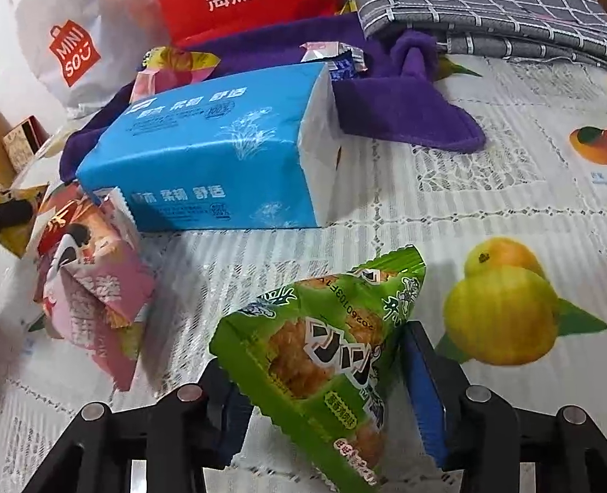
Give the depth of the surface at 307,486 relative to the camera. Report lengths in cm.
Roughly 10 centimetres.
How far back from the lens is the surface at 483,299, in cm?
12 centimetres.
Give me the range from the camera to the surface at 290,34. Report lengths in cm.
Depth: 34 centimetres.
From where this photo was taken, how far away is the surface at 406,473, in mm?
It's roughly 91 millimetres from the lens.
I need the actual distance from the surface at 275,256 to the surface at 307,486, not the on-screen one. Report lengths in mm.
It's about 106 millimetres.
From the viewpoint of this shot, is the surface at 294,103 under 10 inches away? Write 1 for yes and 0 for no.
1
